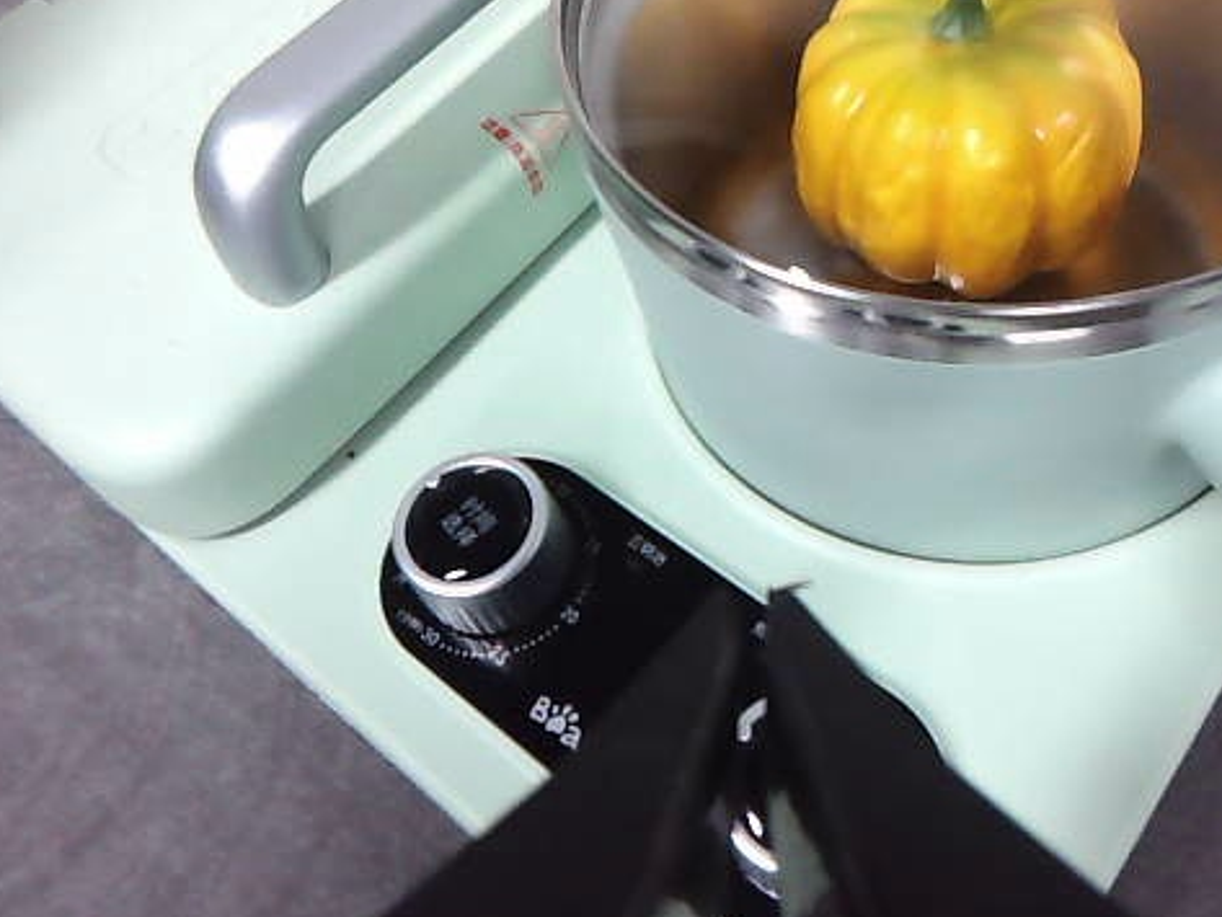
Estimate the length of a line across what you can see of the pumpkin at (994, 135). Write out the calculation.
True size ~ 7.5 cm
Endpoints: (794, 133), (1137, 138)
Apparent size = sqrt((1137 - 794)**2 + (138 - 133)**2) = 343 px
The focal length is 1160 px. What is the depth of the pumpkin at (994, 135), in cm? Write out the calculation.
Depth = focal length * true size / apparent size = 1160 * 7.5 / 343 = 25.4 cm
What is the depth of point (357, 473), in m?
0.271
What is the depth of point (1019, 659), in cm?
23.1
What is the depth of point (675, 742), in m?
0.090
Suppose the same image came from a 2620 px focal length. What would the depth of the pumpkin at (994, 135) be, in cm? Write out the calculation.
Depth = focal length * true size / apparent size = 2620 * 7.5 / 343 = 57.3 cm
